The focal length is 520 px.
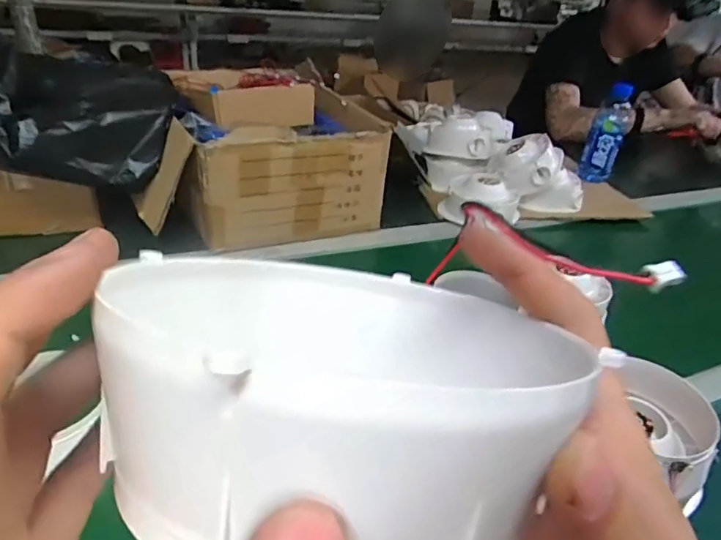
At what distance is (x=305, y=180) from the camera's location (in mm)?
770

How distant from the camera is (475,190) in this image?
0.912 meters

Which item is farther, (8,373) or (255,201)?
(255,201)

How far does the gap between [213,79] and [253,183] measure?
1.204ft

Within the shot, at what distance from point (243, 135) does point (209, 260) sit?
21.68 inches

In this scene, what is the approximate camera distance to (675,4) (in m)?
1.311

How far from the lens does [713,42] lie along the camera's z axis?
1764 millimetres

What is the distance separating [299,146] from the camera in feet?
2.432

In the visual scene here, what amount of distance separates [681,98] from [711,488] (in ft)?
4.659

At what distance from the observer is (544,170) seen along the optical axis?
3.113ft

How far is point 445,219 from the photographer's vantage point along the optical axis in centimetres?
94.9

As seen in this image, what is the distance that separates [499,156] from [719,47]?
51.36 inches

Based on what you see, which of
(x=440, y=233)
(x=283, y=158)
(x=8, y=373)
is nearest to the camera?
(x=8, y=373)

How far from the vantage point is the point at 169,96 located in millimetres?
772

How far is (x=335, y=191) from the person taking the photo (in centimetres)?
80.5

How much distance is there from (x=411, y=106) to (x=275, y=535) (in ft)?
8.836

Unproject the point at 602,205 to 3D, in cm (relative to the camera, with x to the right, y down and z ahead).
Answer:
(56.0, -14.8, 121.0)

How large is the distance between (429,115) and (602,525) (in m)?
2.750

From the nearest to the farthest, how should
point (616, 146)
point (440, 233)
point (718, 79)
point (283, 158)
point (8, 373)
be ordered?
point (8, 373) < point (283, 158) < point (440, 233) < point (616, 146) < point (718, 79)

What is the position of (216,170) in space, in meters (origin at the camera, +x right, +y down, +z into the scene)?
(-0.193, -0.133, 0.702)

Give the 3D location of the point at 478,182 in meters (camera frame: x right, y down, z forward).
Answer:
(0.210, -0.155, 0.928)

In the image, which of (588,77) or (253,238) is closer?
(253,238)

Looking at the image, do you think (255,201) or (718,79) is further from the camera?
(718,79)
